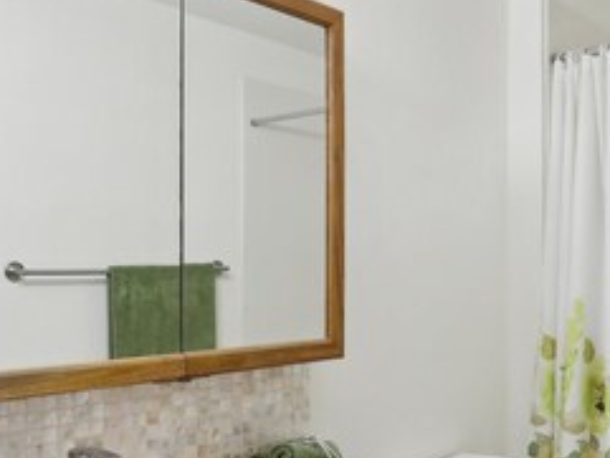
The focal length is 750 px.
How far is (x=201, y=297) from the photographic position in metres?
1.56

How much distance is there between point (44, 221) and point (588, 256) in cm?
161

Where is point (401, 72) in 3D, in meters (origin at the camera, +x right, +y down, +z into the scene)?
(0.28, -0.44, 2.15)

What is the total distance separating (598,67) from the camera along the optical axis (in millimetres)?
2340

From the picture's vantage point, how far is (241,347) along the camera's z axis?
160cm

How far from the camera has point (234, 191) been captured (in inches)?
64.5

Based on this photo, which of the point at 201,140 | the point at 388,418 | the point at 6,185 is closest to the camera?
the point at 6,185

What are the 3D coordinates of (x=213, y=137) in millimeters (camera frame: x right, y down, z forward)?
(-176, -183, 1609)

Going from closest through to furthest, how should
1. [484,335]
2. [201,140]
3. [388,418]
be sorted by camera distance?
1. [201,140]
2. [388,418]
3. [484,335]

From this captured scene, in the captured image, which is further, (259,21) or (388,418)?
(388,418)

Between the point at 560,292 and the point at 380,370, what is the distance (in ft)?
2.29

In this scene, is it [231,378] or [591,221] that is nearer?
[231,378]

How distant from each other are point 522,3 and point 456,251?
2.96ft

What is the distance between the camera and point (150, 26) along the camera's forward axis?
1.52m

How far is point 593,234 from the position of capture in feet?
7.49

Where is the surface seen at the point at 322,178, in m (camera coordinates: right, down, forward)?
(0.05, -0.12, 1.80)

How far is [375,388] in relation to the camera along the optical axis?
6.64ft

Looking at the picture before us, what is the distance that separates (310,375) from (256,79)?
2.33 ft

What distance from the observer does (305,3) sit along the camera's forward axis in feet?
5.78

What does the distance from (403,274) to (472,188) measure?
0.45 metres

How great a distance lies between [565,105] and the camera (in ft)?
7.85

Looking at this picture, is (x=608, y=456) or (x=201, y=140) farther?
(x=608, y=456)

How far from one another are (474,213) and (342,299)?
0.77m
